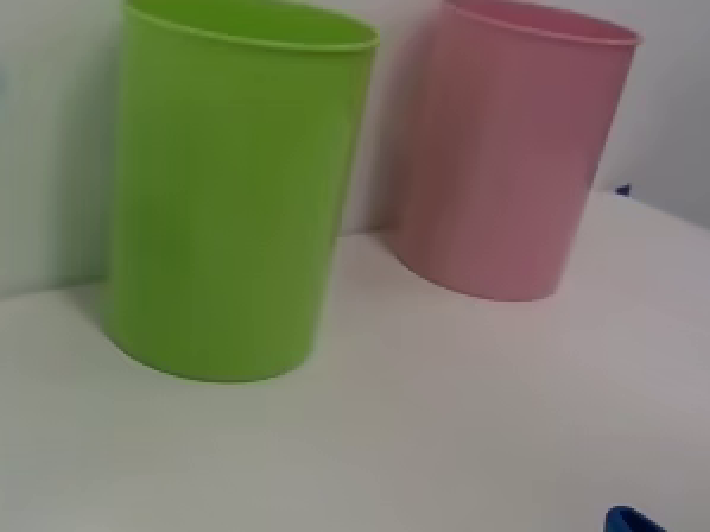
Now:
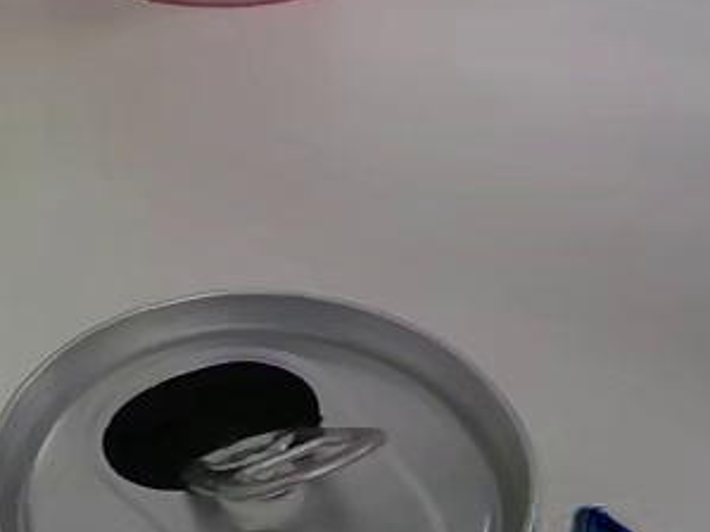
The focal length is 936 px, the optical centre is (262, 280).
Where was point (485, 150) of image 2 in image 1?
[630, 455]
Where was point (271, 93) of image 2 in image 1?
[498, 377]
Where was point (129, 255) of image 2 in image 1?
[402, 471]
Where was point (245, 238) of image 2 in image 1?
[470, 478]
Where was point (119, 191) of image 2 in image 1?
[398, 427]
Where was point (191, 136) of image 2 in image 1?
[443, 398]
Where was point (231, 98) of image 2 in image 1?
[472, 375]
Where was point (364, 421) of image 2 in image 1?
out of view
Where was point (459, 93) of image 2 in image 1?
[623, 407]
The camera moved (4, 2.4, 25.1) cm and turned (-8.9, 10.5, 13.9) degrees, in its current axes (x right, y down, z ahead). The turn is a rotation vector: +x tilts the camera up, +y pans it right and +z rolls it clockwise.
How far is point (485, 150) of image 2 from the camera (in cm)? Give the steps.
Same point in image 1: (630, 455)
Lens distortion: small
Corrected for the turn = (630, 455) rotated by (8.9, -10.5, -13.9) degrees = (454, 236)
Shift in y = 236 - 150 = 86 px
Pixels from centre = 236 - 280 = -44 px
Depth = (focal length * move down - pixels from centre * move ahead) / shift = (936 * 2.4 - (-44) * 25.1) / 86 = (2246.4 - (-1104.4)) / 86 = 3350.8 / 86 = 39.0 cm
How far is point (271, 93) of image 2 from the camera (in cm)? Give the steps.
Same point in image 1: (498, 377)
Lens distortion: small
Corrected for the turn = (498, 377) rotated by (8.9, -10.5, -13.9) degrees = (321, 194)
Shift in y = 194 - 93 = 101 px
Pixels from centre = 194 - 280 = -86 px
Depth = (focal length * move down - pixels from centre * move ahead) / shift = (936 * 2.4 - (-86) * 25.1) / 101 = (2246.4 - (-2158.6)) / 101 = 4405 / 101 = 43.6 cm
